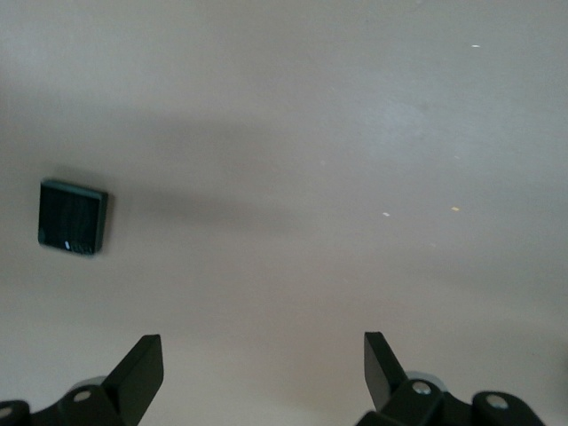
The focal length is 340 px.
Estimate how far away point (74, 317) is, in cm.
45.7
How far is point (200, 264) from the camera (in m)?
0.432
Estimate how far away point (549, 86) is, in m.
0.366
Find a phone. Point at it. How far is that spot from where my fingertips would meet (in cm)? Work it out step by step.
Where the fingertips would meet: at (263, 339), depth ≈ 16.4 cm
Phone: at (74, 217), depth ≈ 40.0 cm
Forward = object depth − fingertip depth = 40.0 − 16.4 = 23.6 cm
Right of the fingertips ≈ -23.8 cm
Down from the fingertips ≈ -5.6 cm
Straight-line distance = √(forward² + right² + down²) = √(23.6² + (-23.8)² + (-5.6)²) = 34.0 cm
